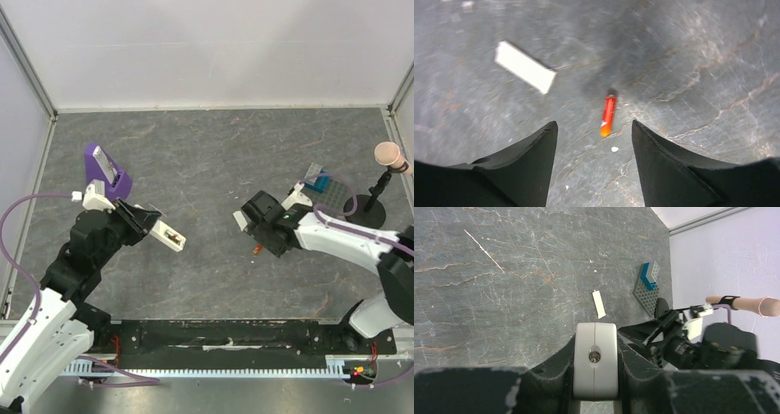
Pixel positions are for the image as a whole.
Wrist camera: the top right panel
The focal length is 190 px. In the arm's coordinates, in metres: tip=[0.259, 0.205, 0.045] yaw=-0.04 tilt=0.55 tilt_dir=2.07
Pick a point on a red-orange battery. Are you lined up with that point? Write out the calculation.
Red-orange battery: pixel (608, 116)
Going straight down, the gripper lands at: (604, 109)
Gap right in the image ≈ 0.004 m
Gap up in the image ≈ -0.006 m
Image right, in the arm's axes = (cos(yaw), sin(yaw)) = (cos(-0.04), sin(-0.04)) = (0.999, -0.040)
Image up, in the arm's axes = (-sin(yaw), cos(yaw)) = (0.040, 0.999)
Move = gap right × image right + gap up × image up = 0.004 × (0.999, -0.040) + (-0.006) × (0.040, 0.999) = (0.004, -0.006) m
New position = tip + move = (0.259, 0.205) + (0.004, -0.006) = (0.263, 0.199) m
Distance to move = √(0.004² + (-0.006)²) = 0.007 m
Lined up (within 0.02 m)? 0.007 < 0.02, so yes
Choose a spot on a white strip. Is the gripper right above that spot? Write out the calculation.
White strip: pixel (525, 66)
Going straight down, the gripper lands at: (604, 109)
Gap right in the image ≈ -0.082 m
Gap up in the image ≈ 0.036 m
Image right, in the arm's axes = (cos(yaw), sin(yaw)) = (cos(-0.04), sin(-0.04)) = (0.999, -0.040)
Image up, in the arm's axes = (-sin(yaw), cos(yaw)) = (0.040, 0.999)
Move = gap right × image right + gap up × image up = -0.082 × (0.999, -0.040) + 0.036 × (0.040, 0.999) = (-0.080, 0.039) m
New position = tip + move = (0.259, 0.205) + (-0.080, 0.039) = (0.179, 0.244) m
Distance to move = √((-0.080)² + 0.039²) = 0.089 m
Lined up (within 0.02 m)? 0.089 ≥ 0.02, so no
